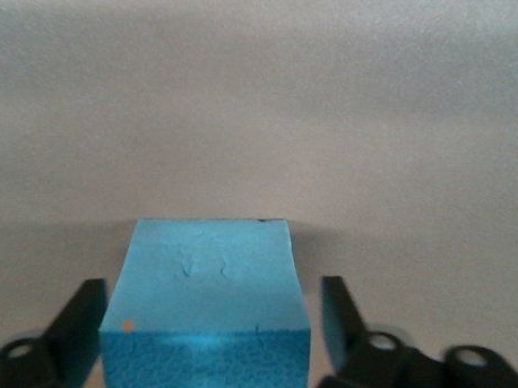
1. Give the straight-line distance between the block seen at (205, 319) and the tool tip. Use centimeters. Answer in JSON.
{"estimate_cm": 4.7}
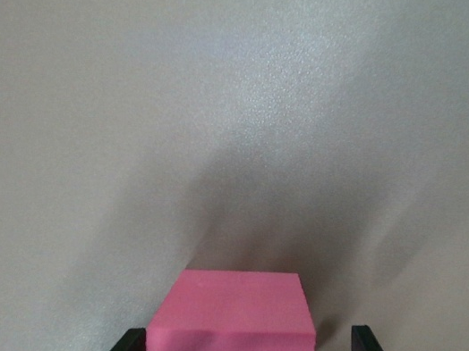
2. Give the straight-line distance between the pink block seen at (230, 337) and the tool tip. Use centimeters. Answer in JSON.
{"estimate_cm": 4.9}
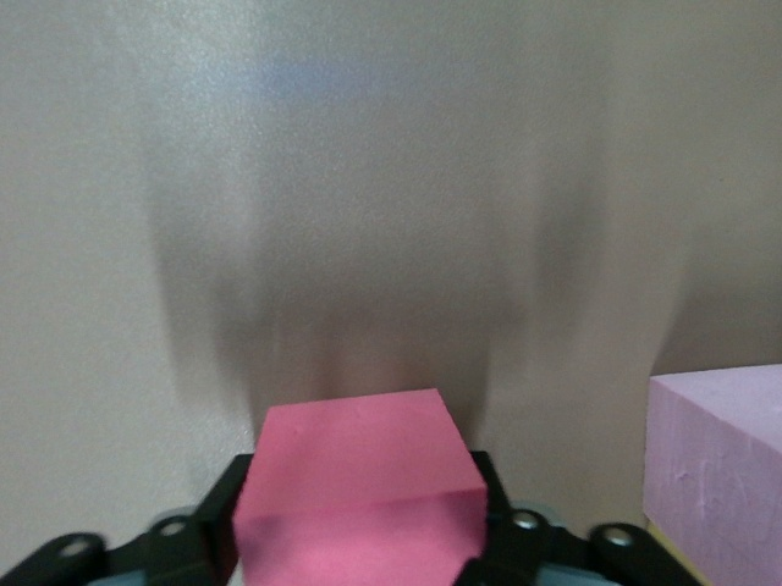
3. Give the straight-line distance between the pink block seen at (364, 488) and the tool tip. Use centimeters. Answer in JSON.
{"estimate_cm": 5.1}
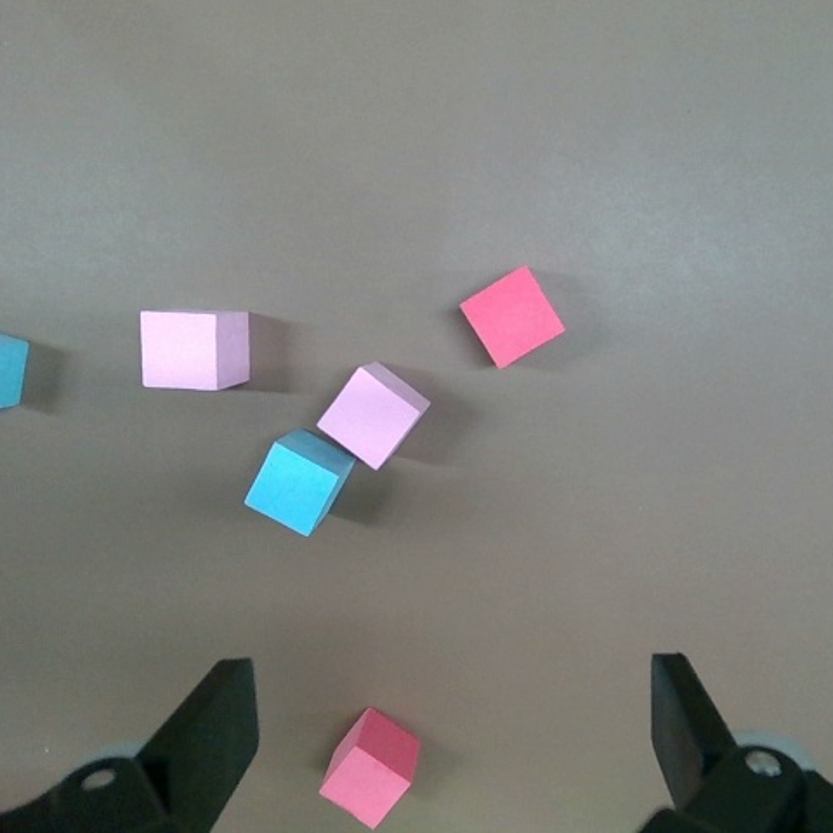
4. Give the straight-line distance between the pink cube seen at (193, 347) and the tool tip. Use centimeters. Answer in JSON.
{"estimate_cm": 43.9}
